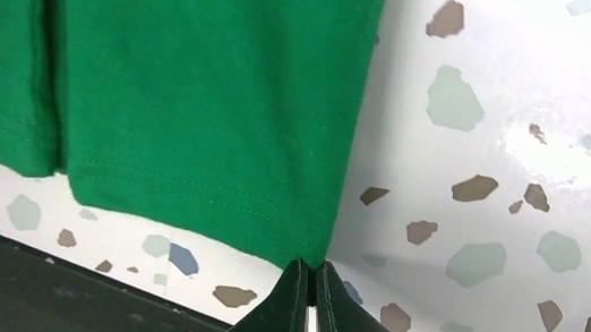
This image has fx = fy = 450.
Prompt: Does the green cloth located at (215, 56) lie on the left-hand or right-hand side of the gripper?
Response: left

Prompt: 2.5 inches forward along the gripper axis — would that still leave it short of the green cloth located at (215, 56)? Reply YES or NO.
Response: NO

